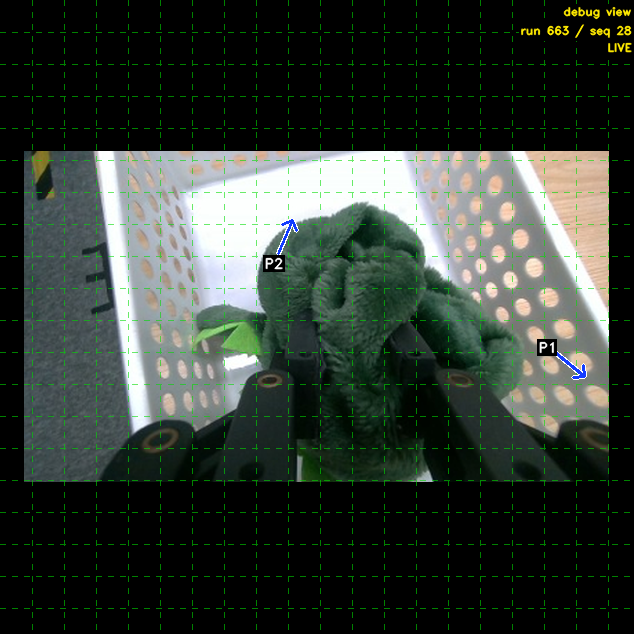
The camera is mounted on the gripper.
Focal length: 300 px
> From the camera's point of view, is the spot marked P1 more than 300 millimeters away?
No.
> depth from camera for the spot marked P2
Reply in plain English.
The depth is 198 millimeters.
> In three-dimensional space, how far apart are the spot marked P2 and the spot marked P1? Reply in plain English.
Estimated: 171 millimeters.
